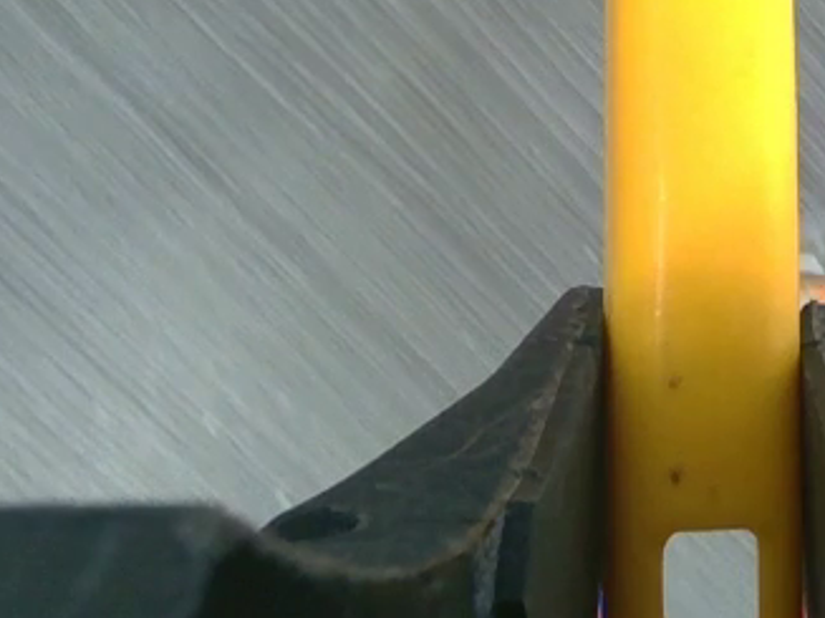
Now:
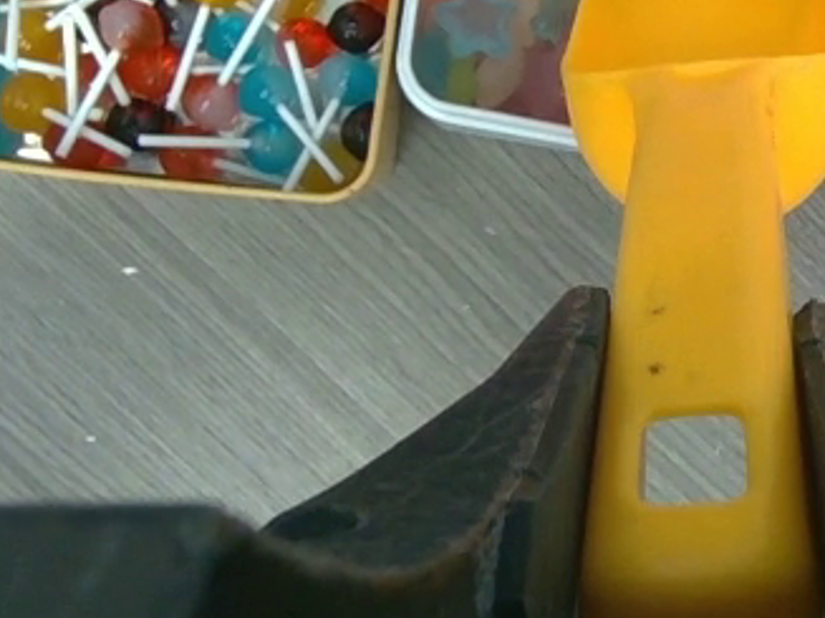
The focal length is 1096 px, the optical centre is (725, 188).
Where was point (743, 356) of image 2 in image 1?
moved
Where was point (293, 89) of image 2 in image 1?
out of view
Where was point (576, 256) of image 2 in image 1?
out of view
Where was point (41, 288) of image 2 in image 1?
out of view
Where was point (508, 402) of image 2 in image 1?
on the gripper
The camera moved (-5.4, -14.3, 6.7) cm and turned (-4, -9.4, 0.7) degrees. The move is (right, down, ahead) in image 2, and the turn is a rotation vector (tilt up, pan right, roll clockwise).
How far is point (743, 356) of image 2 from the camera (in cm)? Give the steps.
Same point in image 1: it moved, so can't triangulate
Estimated depth ~ 12.1 cm
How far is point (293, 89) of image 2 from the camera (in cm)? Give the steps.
Same point in image 1: out of view, so can't triangulate
Estimated depth ~ 28.4 cm
